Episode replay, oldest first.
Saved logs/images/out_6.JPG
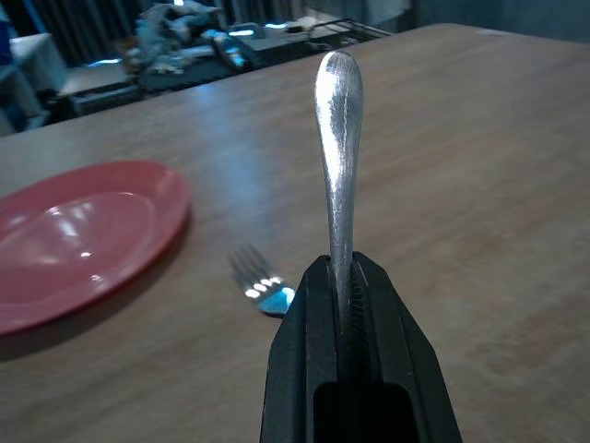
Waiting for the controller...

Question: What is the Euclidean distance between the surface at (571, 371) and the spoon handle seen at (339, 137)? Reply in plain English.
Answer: I get 0.144 m.

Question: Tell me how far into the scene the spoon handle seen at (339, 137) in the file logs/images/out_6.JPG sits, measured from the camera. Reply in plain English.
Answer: Estimated at 0.111 m.

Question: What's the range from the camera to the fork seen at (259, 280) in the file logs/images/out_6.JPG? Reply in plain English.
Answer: Roughly 0.233 m from the viewpoint.

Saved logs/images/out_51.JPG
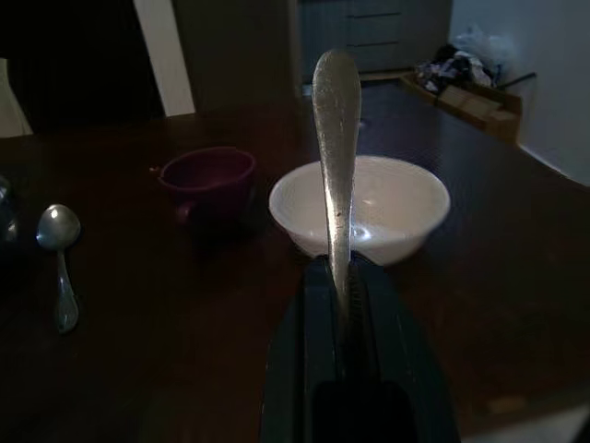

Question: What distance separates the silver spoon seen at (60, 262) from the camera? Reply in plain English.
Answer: About 0.355 m from the camera.

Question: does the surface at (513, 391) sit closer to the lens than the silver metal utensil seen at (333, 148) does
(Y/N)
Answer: N

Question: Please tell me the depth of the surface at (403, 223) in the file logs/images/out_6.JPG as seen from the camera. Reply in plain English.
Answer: I'd say 0.254 m.

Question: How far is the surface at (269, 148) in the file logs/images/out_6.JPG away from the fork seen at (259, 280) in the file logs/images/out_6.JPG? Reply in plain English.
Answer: 0.184 m or so.

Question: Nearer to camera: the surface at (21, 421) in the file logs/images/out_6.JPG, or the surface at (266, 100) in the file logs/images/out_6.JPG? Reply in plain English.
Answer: It looks like the surface at (21, 421) in the file logs/images/out_6.JPG is nearer.

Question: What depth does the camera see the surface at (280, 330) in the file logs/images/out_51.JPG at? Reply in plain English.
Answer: About 0.077 m.

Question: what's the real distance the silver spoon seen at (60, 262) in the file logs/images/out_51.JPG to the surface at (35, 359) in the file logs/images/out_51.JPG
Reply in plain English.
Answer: Roughly 0.112 m in a straight line.

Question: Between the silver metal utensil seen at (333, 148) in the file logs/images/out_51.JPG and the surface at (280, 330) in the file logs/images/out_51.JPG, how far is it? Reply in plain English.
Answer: Roughly 0.058 m in a straight line.

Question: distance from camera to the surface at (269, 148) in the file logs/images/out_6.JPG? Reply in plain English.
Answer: Its depth is about 0.382 m.

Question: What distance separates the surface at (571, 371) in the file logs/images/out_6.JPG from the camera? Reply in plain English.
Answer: It's about 0.159 m away.

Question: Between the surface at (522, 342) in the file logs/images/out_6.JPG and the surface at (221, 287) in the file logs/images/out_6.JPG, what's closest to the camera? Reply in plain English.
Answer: The surface at (522, 342) in the file logs/images/out_6.JPG, by the look of it.

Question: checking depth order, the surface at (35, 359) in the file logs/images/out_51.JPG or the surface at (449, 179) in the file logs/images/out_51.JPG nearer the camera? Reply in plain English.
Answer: The nearer one is the surface at (35, 359) in the file logs/images/out_51.JPG.

